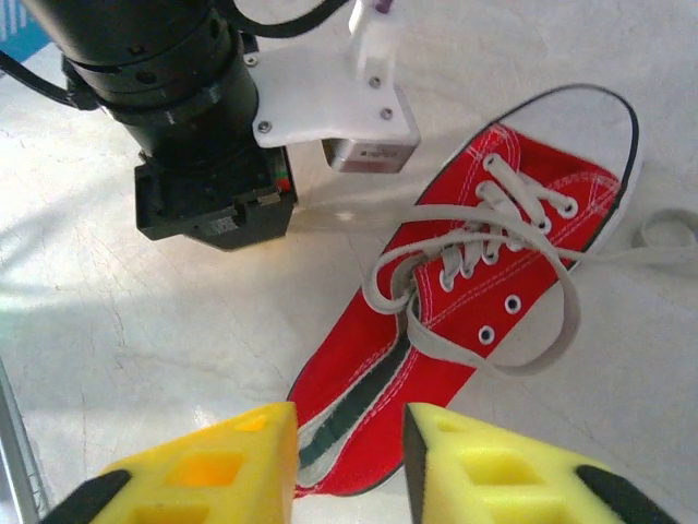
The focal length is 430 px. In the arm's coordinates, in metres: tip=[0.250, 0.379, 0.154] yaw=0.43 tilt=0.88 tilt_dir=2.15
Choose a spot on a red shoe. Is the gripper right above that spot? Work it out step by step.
Red shoe: pixel (553, 166)
Where the gripper would land: (389, 436)
Offset right in the image ~ 0.087 m
Offset up in the image ~ 0.124 m
Image right, in the arm's axes = (cos(yaw), sin(yaw)) = (cos(0.43), sin(0.43)) = (0.909, 0.417)
Image up, in the arm's axes = (-sin(yaw), cos(yaw)) = (-0.417, 0.909)
Move = offset right * image right + offset up * image up = 0.087 * (0.909, 0.417) + 0.124 * (-0.417, 0.909) = (0.027, 0.149) m
Target = tip + move = (0.250, 0.379) + (0.027, 0.149) = (0.277, 0.528) m
Length of the move = sqrt(0.027**2 + 0.149**2) = 0.151 m
Lined up (within 0.02 m)? 0.151 >= 0.02, so no
